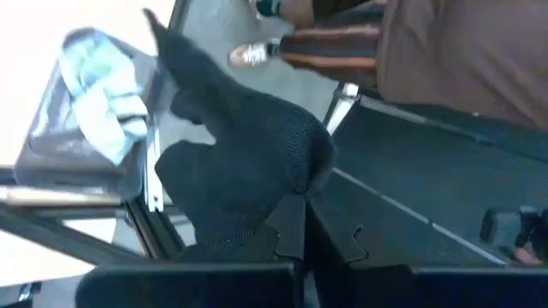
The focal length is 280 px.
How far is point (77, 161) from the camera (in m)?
0.397
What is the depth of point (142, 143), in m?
0.410
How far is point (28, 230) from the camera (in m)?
0.280
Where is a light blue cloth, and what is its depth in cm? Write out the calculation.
Position in the image: (98, 68)
Opposite edges: (84, 39), (127, 152)
Span in the image = sqrt((127 - 84)**2 + (152 - 39)**2) = 121 px
Actual span ~ 15.7 cm
Distance from the camera = focal length * actual span / span in the image = 280 * 15.7 / 121 = 36.3 cm
